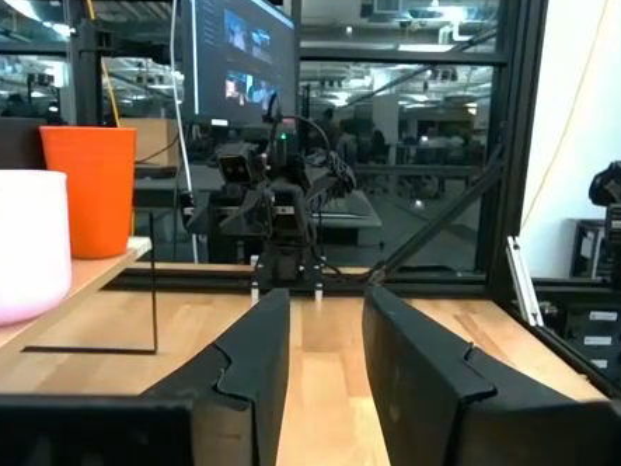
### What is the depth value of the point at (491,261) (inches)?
approx. 31.5 inches

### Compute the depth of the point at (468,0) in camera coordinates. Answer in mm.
approx. 3763 millimetres

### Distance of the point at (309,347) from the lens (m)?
approx. 0.592 metres

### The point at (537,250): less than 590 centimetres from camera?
yes

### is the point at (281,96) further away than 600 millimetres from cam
yes

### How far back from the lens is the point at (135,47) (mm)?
approx. 1210 millimetres

